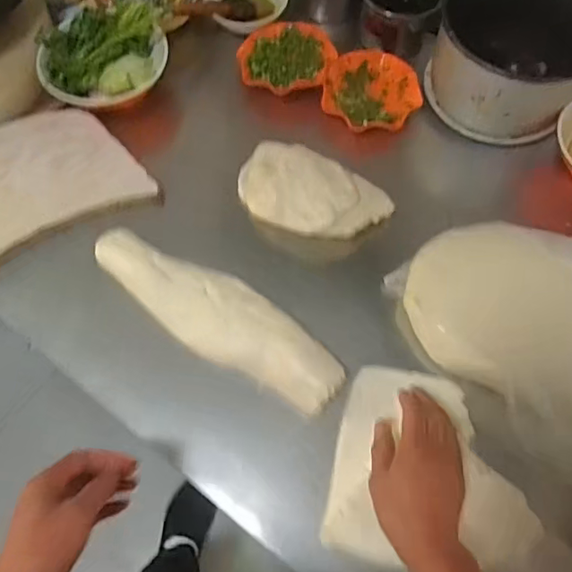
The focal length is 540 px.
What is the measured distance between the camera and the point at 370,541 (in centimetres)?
60.4

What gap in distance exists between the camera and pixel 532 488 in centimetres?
62.1

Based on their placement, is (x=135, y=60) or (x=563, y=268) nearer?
(x=563, y=268)

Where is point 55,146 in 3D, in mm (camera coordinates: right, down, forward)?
(-332, -201, 782)

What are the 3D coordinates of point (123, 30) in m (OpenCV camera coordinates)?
(-0.246, -0.388, 0.823)

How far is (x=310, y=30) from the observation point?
89.3 centimetres

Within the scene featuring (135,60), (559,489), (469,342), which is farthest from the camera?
(135,60)

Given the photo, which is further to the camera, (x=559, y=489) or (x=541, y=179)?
(x=541, y=179)

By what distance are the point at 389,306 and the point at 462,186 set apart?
377 mm

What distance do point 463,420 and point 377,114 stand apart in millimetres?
489

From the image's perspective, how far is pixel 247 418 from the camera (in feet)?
2.152

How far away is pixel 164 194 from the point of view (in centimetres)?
76.7

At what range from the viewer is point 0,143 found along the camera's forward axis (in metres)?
0.789

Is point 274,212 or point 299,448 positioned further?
point 274,212

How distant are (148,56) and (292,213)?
355mm

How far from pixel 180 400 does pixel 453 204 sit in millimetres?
631

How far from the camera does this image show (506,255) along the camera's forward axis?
0.690 metres

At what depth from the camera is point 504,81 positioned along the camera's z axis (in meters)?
0.736

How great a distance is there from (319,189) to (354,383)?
0.850 ft

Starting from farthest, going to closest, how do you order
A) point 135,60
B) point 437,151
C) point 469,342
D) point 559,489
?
point 437,151
point 135,60
point 469,342
point 559,489

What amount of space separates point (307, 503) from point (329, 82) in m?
0.615

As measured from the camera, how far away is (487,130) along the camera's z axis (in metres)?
0.802

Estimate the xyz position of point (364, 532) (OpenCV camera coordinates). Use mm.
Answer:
(88, 275, 608)
